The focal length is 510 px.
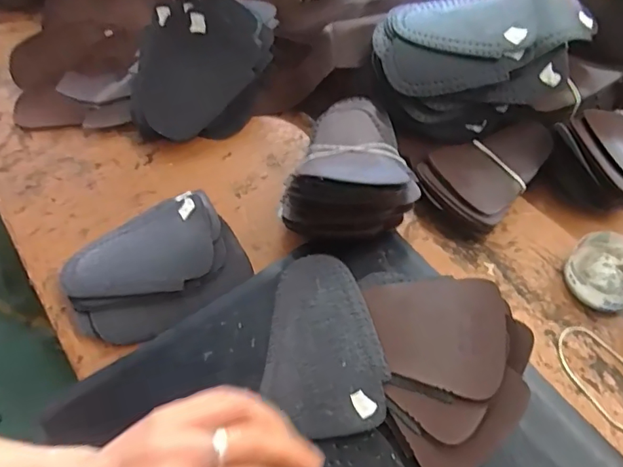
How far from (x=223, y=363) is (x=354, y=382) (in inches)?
4.01

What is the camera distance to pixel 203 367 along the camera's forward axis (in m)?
0.393

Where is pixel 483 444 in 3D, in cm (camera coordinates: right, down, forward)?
(11.5, 14.1, 33.5)

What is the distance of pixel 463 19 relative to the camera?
48.0cm

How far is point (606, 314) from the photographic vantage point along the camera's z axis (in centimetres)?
42.2

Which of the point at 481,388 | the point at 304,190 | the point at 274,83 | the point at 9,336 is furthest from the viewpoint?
the point at 9,336

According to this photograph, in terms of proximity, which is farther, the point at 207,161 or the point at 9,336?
the point at 9,336

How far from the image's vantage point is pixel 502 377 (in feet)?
1.140

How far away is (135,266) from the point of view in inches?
17.54

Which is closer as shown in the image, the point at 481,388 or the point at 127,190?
the point at 481,388

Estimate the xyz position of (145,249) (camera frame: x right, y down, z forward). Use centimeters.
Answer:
(-14.6, 1.4, 45.5)

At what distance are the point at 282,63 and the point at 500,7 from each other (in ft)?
0.760

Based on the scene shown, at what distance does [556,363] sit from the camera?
40.2cm

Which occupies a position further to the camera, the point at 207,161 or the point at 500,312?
the point at 207,161

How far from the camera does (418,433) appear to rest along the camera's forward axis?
0.347 m

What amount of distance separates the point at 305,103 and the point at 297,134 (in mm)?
34

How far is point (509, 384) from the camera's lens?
345 mm

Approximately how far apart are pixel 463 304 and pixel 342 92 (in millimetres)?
252

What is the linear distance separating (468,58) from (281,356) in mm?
313

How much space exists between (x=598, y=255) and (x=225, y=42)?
1.379 ft

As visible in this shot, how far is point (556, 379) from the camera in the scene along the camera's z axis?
39.5 cm

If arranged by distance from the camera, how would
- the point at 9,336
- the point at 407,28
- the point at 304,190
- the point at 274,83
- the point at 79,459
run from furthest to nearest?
the point at 9,336
the point at 274,83
the point at 407,28
the point at 304,190
the point at 79,459

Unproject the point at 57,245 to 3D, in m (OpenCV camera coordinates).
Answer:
(-0.233, 0.011, 0.481)
